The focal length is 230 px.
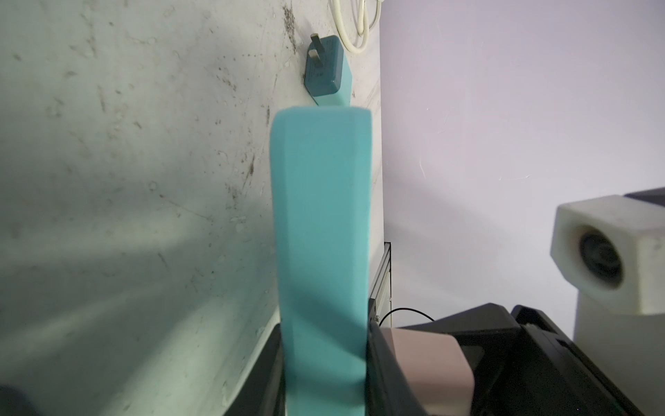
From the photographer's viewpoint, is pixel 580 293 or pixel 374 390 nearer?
pixel 374 390

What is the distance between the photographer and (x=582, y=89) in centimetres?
43.4

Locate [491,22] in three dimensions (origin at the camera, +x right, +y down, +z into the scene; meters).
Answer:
(0.315, -0.325, 0.446)

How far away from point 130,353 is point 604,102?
71.3 cm

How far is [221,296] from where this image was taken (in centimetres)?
11.9

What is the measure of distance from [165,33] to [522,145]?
0.613m

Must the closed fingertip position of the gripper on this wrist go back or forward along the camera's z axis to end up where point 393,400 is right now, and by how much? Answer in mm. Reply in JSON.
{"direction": "back", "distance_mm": 34}

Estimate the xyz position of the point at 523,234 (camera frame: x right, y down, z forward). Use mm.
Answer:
(444, 64, 527)

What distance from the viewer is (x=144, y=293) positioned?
0.087 metres

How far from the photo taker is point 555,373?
105 mm

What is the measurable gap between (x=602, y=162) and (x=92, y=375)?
0.730 meters

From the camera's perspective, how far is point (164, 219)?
92 millimetres

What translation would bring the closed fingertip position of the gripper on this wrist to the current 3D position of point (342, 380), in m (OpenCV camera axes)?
(0.006, 0.004, -0.015)

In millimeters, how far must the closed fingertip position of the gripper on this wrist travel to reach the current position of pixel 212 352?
62

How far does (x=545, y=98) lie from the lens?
0.452m

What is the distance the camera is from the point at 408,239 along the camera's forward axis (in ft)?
2.003

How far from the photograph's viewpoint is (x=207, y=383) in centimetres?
11.2

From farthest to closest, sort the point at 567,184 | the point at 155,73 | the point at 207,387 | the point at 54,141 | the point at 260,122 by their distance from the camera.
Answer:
the point at 567,184
the point at 260,122
the point at 207,387
the point at 155,73
the point at 54,141

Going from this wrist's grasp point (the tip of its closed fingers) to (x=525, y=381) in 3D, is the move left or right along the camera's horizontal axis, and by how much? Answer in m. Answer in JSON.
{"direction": "right", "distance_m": 0.102}

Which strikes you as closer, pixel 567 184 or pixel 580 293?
pixel 580 293

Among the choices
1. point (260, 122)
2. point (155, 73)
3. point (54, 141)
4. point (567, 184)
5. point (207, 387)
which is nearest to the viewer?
point (54, 141)

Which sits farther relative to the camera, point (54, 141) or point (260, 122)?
point (260, 122)

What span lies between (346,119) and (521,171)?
0.594 meters

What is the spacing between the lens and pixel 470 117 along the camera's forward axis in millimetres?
497

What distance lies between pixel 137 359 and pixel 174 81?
100 millimetres

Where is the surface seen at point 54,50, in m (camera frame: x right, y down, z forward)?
(-0.075, -0.040, 0.064)

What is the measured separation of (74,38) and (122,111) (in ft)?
0.066
